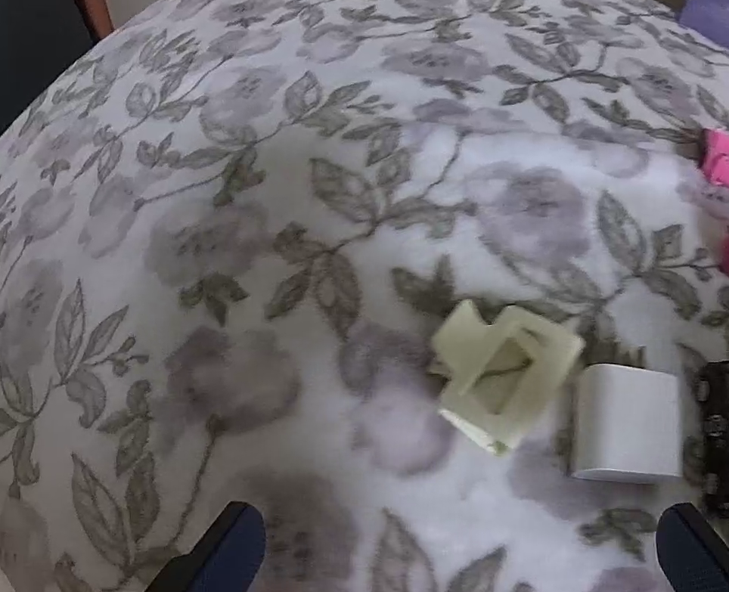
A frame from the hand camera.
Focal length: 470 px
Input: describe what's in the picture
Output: A floral-patterned fabric surface with a pale cream angular piece and a small white block on it, plus parts of pink and black items at the right edge and two dark gripper tips at the bottom.
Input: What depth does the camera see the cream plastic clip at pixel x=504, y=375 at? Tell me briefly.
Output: Looking through the camera, the cream plastic clip at pixel x=504, y=375 is about 6.5 in away.
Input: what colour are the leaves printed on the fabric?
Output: Grey-green
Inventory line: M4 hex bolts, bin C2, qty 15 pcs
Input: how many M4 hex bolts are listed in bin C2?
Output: Bin C2 lists 15 pcs of M4 hex bolts.
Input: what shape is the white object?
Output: Block-like with rounded edges
